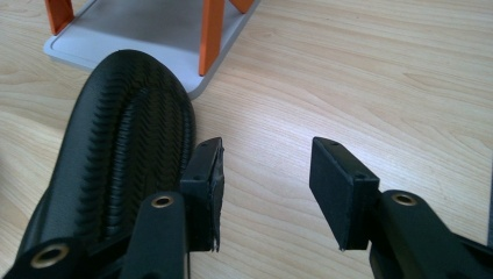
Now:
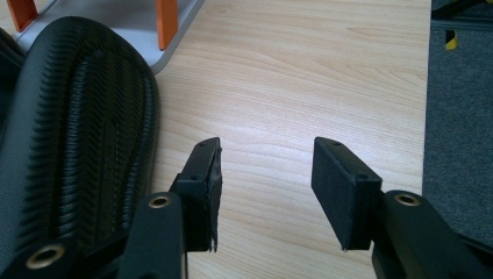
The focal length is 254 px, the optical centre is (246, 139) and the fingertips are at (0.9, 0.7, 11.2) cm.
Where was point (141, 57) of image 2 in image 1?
[181, 87]
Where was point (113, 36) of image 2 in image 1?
[157, 69]
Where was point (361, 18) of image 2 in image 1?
[419, 63]
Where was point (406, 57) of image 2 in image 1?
[470, 117]
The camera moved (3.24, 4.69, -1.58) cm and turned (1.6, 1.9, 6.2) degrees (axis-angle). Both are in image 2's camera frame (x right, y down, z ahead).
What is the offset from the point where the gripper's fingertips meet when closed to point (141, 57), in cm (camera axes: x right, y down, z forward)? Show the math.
In image 1: (181, 87)
Lens distortion: small
Without the rotation = (181, 87) rotated by (-1.6, -1.9, -6.2) degrees = (167, 102)
Disparity in y = 102 - 57 = 45 px
Pixels from centre = 102 - 139 = -37 px
Depth = (focal length * move down - pixels from centre * move ahead) / disparity = (254 * 4.69 - (-37) * (-1.58)) / 45 = (1191.26 - 58.46) / 45 = 1132.8 / 45 = 25.2 cm
Right of the camera = (x - centre x) * depth / focal length = (141 - 246) * 25.2 / 254 = -10.4 cm
Down from the camera = (y - centre y) * depth / focal length = (57 - 139) * 25.2 / 254 = -8.1 cm
Offset = (right, down, depth) - fingertips = (-10.4, -8.1, 25.2) - (0.9, 0.7, 11.2) = (-11.3, -8.8, 14.0) cm
If I closed now, would that point be between the fingertips? no
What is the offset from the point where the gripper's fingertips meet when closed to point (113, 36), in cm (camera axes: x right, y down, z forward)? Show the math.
In image 1: (157, 69)
Lens distortion: small
Without the rotation = (157, 69) rotated by (-1.6, -1.9, -6.2) degrees = (141, 86)
Disparity in y = 86 - 36 = 50 px
Pixels from centre = 86 - 139 = -53 px
Depth = (focal length * move down - pixels from centre * move ahead) / disparity = (254 * 4.69 - (-53) * (-1.58)) / 50 = (1191.26 - 83.74) / 50 = 1107.52 / 50 = 22.2 cm
Right of the camera = (x - centre x) * depth / focal length = (113 - 246) * 22.2 / 254 = -11.6 cm
Down from the camera = (y - centre y) * depth / focal length = (36 - 139) * 22.2 / 254 = -9.0 cm
Offset = (right, down, depth) - fingertips = (-11.6, -9.0, 22.2) - (0.9, 0.7, 11.2) = (-12.5, -9.7, 11.0) cm
If I closed now, would that point be between the fingertips? no
